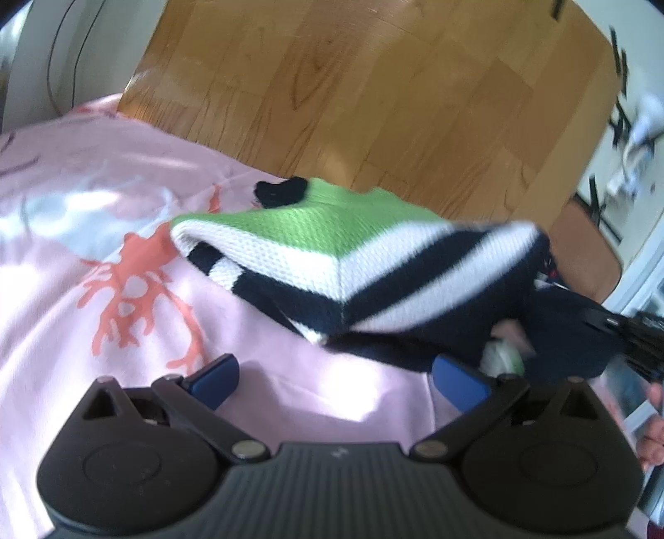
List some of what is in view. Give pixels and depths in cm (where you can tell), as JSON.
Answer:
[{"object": "striped sweater", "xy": [332, 265], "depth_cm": 16.4}, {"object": "pink bedsheet", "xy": [62, 199]}, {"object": "wooden headboard", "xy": [373, 95], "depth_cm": 38.2}]

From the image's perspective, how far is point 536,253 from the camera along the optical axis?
155 millimetres

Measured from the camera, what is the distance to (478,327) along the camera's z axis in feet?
0.55

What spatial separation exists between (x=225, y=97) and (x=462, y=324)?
0.43 m

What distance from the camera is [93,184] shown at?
0.630 ft

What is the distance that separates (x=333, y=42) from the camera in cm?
33.6

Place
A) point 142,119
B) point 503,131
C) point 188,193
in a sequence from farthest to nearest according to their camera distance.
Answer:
point 503,131
point 142,119
point 188,193

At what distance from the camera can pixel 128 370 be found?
116 mm

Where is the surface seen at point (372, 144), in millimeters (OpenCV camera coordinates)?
(49, -208, 425)

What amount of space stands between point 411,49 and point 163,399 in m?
0.48

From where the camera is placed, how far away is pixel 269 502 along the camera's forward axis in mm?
43

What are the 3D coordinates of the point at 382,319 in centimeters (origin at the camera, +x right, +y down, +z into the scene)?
(2.3, 1.9, 16.9)

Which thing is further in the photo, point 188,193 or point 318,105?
point 318,105

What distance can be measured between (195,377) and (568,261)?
67.7 cm

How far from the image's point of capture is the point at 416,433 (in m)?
0.17

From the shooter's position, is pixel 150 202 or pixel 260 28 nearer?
pixel 150 202

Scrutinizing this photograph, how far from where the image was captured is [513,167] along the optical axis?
0.43 m
